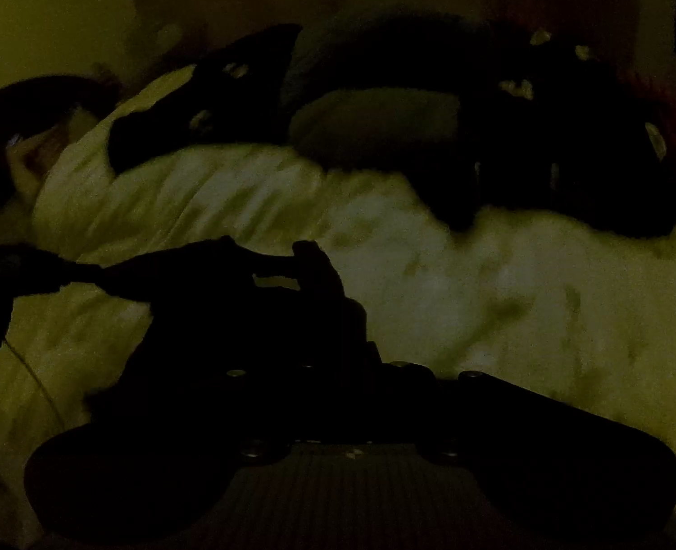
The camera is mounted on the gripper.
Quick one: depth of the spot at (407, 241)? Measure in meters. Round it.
roughly 0.38 m
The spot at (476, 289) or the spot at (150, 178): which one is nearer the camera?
the spot at (476, 289)
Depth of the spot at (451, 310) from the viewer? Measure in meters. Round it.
roughly 0.34 m
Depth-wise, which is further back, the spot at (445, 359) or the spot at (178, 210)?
the spot at (178, 210)
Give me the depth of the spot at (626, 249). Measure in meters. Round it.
roughly 0.30 m
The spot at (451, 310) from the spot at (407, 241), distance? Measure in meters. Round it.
roughly 0.10 m
